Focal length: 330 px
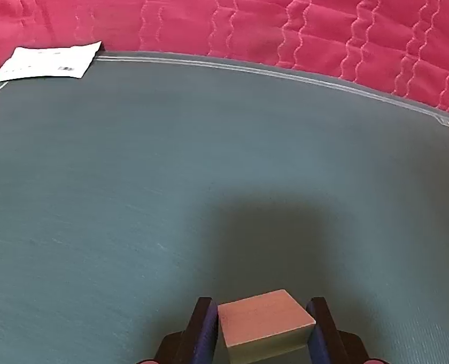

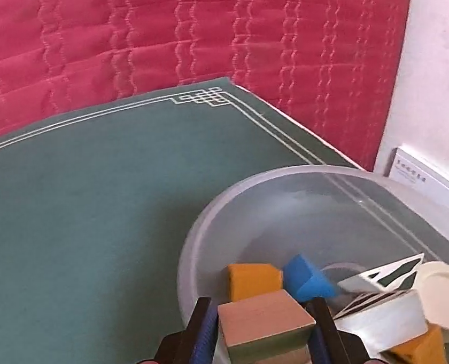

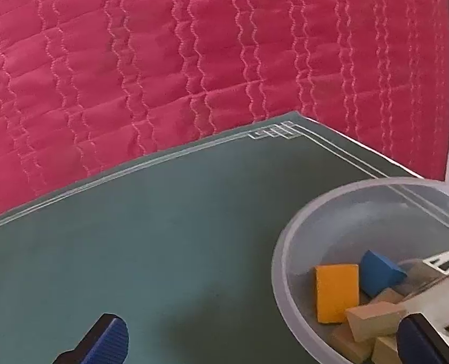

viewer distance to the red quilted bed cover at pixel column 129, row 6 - 44 cm
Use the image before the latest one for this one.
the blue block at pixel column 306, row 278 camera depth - 19 cm
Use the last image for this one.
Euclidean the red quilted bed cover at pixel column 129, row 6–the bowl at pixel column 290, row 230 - 41 cm
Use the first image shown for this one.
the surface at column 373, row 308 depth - 17 cm
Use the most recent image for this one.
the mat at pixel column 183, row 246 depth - 31 cm
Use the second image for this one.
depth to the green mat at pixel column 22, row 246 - 24 cm
